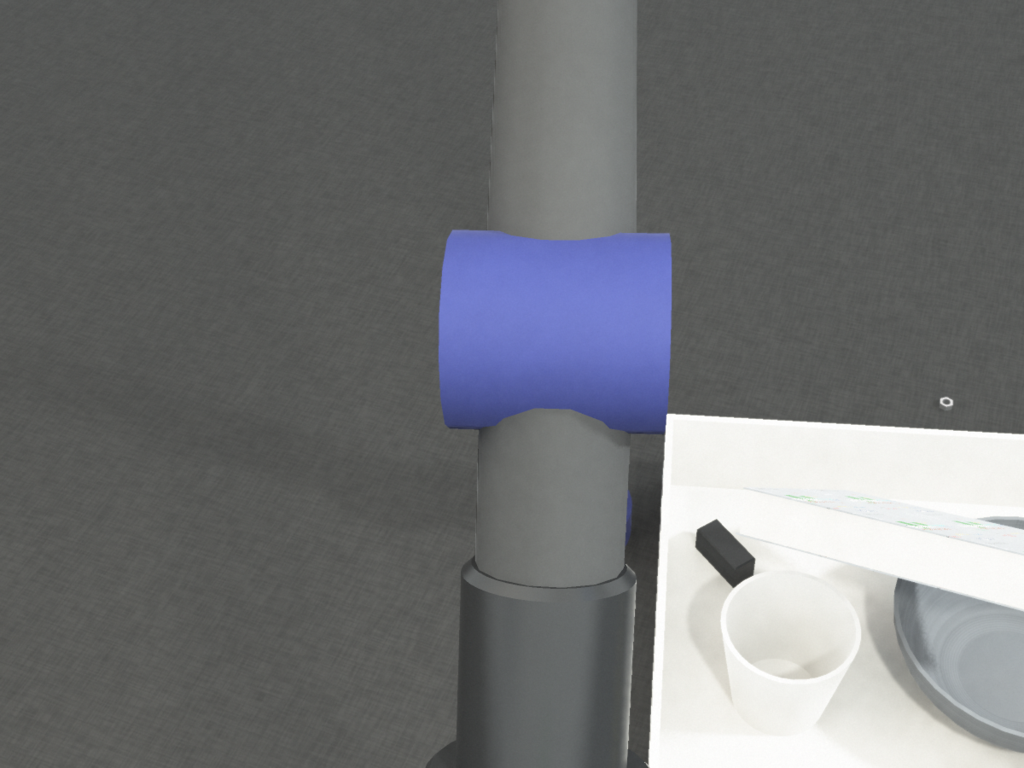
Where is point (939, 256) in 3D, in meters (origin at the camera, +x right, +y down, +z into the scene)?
(0.384, -0.114, 1.239)

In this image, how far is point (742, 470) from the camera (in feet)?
3.385

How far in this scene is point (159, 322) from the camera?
3.971 feet

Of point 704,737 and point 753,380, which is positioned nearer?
point 704,737

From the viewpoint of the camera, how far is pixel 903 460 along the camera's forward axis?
1005 mm

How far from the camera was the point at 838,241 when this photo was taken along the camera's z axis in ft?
4.132

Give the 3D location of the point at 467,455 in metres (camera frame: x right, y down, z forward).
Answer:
(-0.035, 0.056, 1.085)

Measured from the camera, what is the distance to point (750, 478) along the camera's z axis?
1.037m

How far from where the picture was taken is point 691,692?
0.921 metres

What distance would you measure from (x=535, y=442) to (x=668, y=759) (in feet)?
1.825

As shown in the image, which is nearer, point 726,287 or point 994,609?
point 994,609

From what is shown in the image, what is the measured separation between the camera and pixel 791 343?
116.5 cm

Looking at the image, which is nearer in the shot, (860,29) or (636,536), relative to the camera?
(636,536)

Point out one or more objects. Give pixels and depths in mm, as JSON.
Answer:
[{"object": "block", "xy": [724, 553], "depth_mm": 975}]

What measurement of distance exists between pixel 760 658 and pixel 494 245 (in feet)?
2.013

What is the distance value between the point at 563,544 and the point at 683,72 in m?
1.156

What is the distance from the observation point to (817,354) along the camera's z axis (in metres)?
1.154

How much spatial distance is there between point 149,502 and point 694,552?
0.416 m
